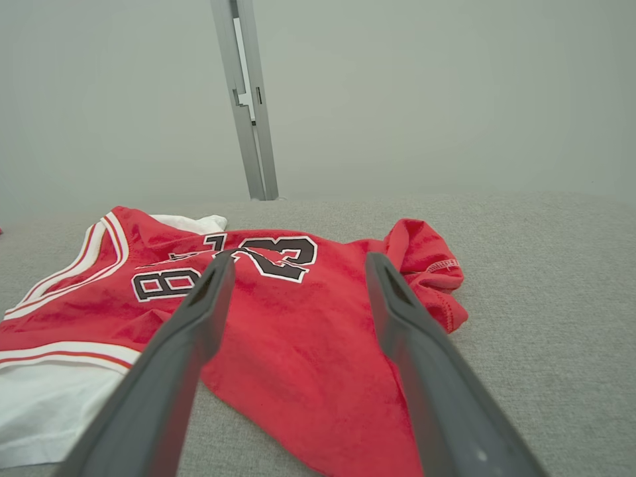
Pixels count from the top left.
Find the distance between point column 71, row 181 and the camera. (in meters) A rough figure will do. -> Approximately 0.84 meters.
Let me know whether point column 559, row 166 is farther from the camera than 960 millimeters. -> No.
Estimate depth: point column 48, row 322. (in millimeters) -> Approximately 272 millimeters.
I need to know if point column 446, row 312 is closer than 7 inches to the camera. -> No.
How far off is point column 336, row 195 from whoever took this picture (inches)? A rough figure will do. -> Approximately 32 inches.
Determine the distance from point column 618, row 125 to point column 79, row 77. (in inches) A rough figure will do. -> Approximately 47 inches.
